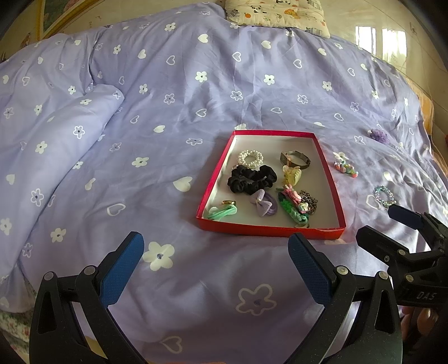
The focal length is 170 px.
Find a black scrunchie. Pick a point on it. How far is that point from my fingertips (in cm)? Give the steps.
Where the fingertips would meet: pixel (215, 229), depth ≈ 13.1 cm
Black scrunchie: pixel (263, 178), depth ≈ 30.1 cm
Ahead = object depth − fingertip depth = 30.1 − 13.1 = 17.0 cm
Right of the fingertips ≈ 8.5 cm
Down from the fingertips ≈ -4.5 cm
Distance = √(ahead² + right² + down²) = √(17.0² + 8.5² + (-4.5)²) = 19.5 cm
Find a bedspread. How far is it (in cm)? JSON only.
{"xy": [119, 119], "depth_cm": 54.9}
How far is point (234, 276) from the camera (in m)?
0.166
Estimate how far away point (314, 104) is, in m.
0.504
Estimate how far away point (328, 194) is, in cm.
24.5
